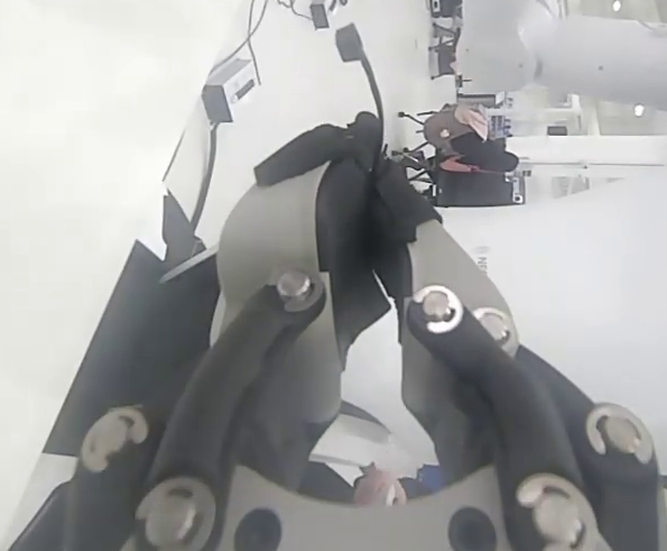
please estimate depth for the spot at x=165, y=497
Round it.
3 inches
From the camera's point of view, is the spot at x=652, y=275 or the spot at x=289, y=202 farther away?
A. the spot at x=289, y=202
B. the spot at x=652, y=275
B
Estimate the distance that separates the spot at x=615, y=419 and the spot at x=289, y=202.
A. 1 inch
B. 6 inches
C. 11 inches
D. 3 inches
D
What's the range from the camera to the spot at x=91, y=489?
A. 9 inches
B. 4 inches
C. 3 inches
D. 6 inches
C
